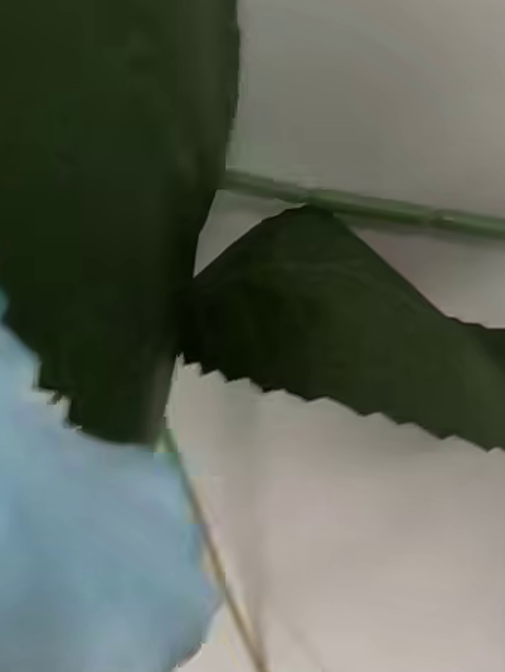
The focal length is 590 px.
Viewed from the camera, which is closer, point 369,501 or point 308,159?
point 308,159

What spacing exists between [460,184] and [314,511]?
117mm

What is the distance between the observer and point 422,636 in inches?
8.47

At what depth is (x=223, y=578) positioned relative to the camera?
23.0 cm

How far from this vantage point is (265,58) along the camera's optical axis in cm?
13.8

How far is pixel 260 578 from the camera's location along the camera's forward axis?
0.735 feet

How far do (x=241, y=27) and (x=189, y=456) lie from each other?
5.36 inches

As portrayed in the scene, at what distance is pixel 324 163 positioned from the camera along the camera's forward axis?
147 mm

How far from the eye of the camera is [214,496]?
0.21 meters

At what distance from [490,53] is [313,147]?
45 millimetres

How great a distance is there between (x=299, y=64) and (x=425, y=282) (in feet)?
0.21

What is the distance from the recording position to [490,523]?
0.18 meters

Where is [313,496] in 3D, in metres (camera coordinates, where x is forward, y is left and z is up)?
(0.199, -0.020, -0.053)

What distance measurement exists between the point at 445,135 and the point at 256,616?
0.620 ft

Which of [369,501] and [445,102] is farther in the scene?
[369,501]

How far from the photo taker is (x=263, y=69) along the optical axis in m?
0.14

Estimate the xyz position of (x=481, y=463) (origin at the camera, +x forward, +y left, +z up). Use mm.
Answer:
(175, -67, -37)

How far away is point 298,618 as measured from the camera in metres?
0.23

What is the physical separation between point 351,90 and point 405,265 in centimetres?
4.6

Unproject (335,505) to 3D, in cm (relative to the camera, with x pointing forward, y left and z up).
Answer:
(19.8, -2.7, -5.5)

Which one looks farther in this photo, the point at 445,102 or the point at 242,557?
the point at 242,557
